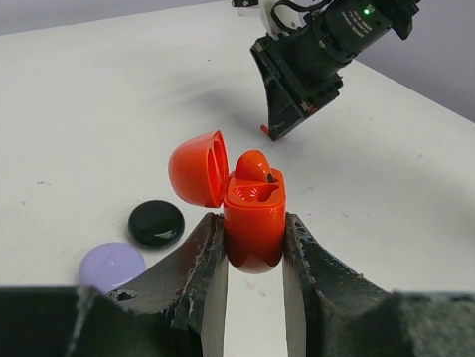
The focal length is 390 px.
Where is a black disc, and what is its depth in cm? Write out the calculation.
Position in the image: (157, 223)
Edge pixels: (128, 224), (184, 224)
Size in pixels = 184 - 128 = 56 px
Physical size ~ 4.7 cm
Depth = focal length * physical size / size in pixels = 390 * 4.7 / 56 = 32.7 cm
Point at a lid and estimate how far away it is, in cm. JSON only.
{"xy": [199, 163], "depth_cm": 12.3}
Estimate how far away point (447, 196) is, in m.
0.497
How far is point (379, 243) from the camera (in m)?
0.407
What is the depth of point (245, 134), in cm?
49.4
